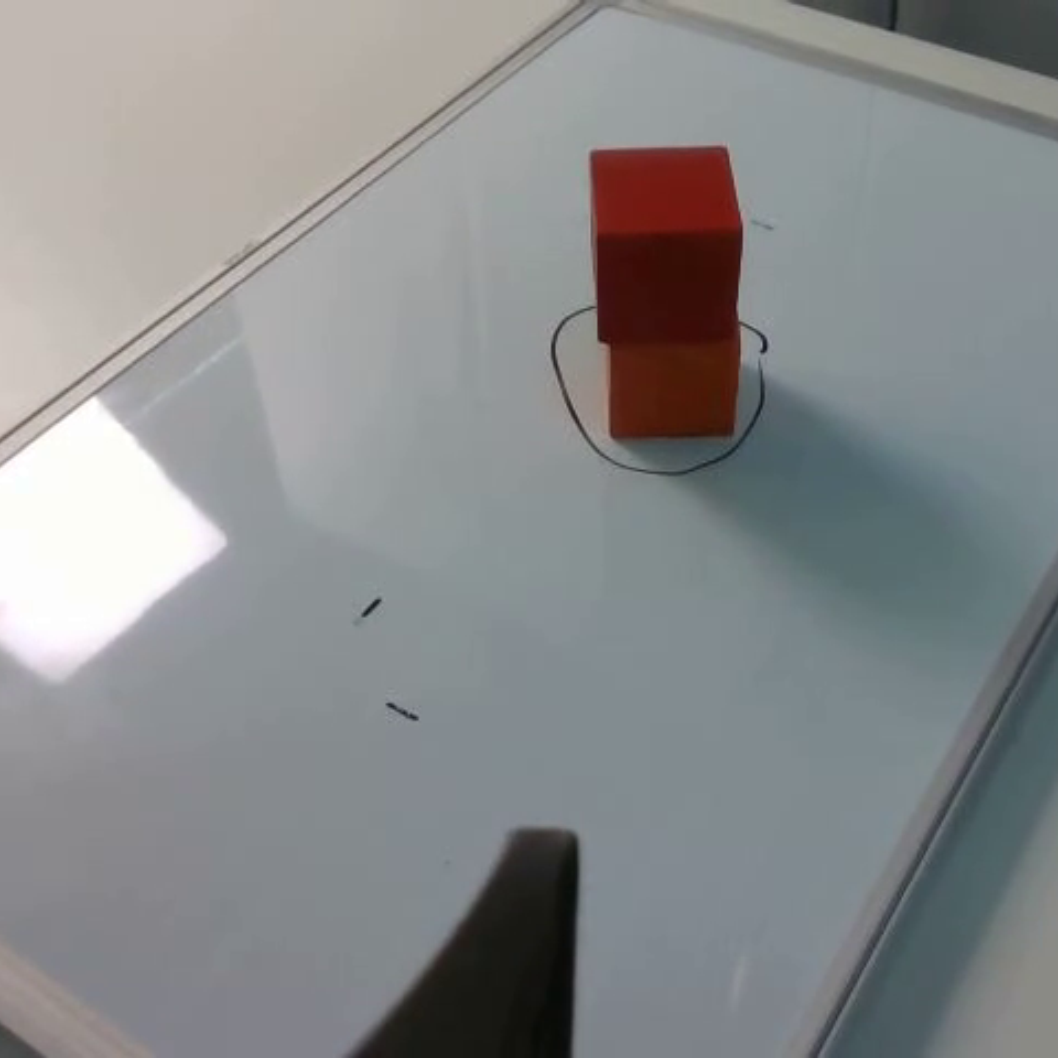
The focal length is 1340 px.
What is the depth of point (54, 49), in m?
0.74
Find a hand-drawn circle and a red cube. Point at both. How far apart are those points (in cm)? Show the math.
Hand-drawn circle: pixel (704, 463), depth ≈ 52.3 cm
Red cube: pixel (664, 199), depth ≈ 46.6 cm
Gap across the image ≈ 8.9 cm
Depth gap = 52.3 - 46.6 = 5.7 cm
Straight-line distance = √(gap across the image² + depth gap²) = √(8.9² + 5.7²) = 10.6 cm
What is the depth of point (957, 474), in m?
0.52
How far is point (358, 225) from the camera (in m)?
0.63
